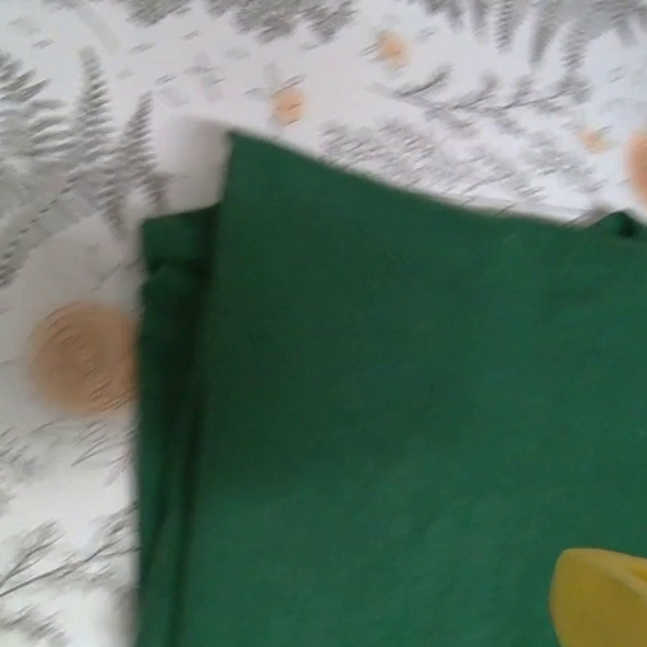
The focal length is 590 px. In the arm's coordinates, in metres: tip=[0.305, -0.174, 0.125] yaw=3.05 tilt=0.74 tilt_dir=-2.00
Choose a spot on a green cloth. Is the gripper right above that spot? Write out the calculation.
Green cloth: at (408, 394)
Going straight down, the gripper lands at: (166, 546)
Error right in the image ≈ 0.090 m
Error up in the image ≈ 0.052 m
Image right, in the arm's axes = (cos(yaw), sin(yaw)) = (cos(3.05), sin(3.05)) = (-0.996, 0.091)
Image up, in the arm's axes = (-sin(yaw), cos(yaw)) = (-0.091, -0.996)
Move = error right · image right + error up · image up = 0.090 · (-0.996, 0.091) + 0.052 · (-0.091, -0.996) = (-0.094, -0.044) m
Target = tip + move = (0.305, -0.174) + (-0.094, -0.044) = (0.211, -0.218) m
Length of the move = √((-0.094)² + (-0.044)²) = 0.104 m
Lined up (within 0.02 m)? 0.104 ≥ 0.02, so no
